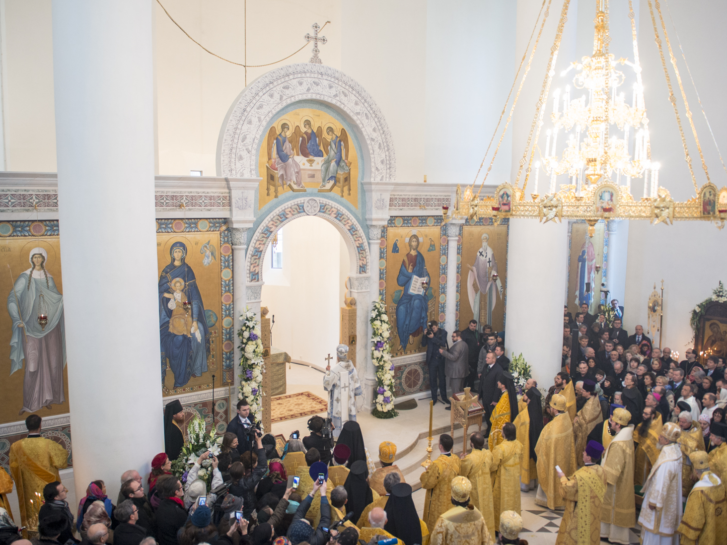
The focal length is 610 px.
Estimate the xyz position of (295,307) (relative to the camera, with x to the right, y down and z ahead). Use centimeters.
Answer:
(-185, 97, 1659)

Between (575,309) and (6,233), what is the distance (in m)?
13.2

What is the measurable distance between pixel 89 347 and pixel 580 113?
6107 millimetres

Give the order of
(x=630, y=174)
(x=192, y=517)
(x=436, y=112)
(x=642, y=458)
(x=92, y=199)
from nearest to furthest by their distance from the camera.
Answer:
(x=192, y=517) < (x=92, y=199) < (x=630, y=174) < (x=642, y=458) < (x=436, y=112)

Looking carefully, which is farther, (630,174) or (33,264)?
(33,264)

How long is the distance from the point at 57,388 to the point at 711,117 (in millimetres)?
13590

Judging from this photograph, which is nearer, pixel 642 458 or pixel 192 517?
pixel 192 517

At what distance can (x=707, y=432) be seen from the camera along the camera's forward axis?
7.99 metres

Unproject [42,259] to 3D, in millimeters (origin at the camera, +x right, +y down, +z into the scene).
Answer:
(-4550, -180, 8640)

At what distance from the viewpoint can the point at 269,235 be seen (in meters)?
10.6

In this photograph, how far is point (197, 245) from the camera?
9.85 meters

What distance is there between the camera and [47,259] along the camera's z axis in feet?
28.5

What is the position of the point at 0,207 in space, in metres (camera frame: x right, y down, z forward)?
(-4.91, -0.88, 8.26)

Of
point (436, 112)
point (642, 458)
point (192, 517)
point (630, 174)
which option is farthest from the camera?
point (436, 112)

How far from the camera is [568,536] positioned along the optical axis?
695 centimetres

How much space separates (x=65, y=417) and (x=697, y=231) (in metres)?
13.0

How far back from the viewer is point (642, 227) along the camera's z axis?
1456 cm

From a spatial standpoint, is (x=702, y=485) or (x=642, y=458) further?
(x=642, y=458)

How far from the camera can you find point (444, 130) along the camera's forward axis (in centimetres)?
1363

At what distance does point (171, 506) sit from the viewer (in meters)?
5.47

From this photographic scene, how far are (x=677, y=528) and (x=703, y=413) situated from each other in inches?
71.1

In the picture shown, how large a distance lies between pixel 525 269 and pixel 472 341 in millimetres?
2076

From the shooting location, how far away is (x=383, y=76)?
12993 mm
